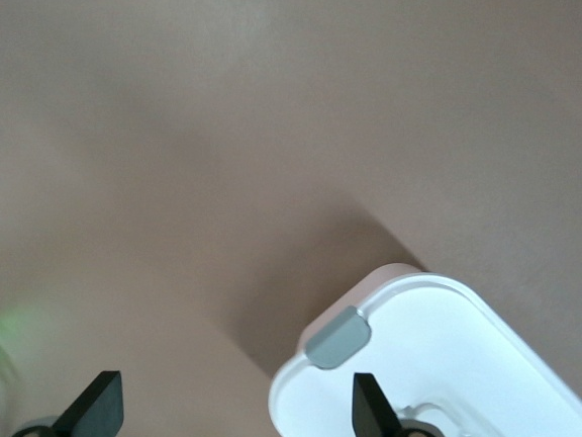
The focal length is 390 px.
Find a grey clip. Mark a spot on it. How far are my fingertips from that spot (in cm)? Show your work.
Where the fingertips would meet: at (237, 393), depth ≈ 16.4 cm
Grey clip: at (335, 337), depth ≈ 36.0 cm
Ahead = object depth − fingertip depth = 36.0 − 16.4 = 19.6 cm
Right of the fingertips ≈ 7.8 cm
Down from the fingertips ≈ 2.2 cm
Distance = √(ahead² + right² + down²) = √(19.6² + 7.8² + 2.2²) = 21.2 cm
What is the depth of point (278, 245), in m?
0.51
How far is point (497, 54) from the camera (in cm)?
42.9
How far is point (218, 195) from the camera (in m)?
0.51
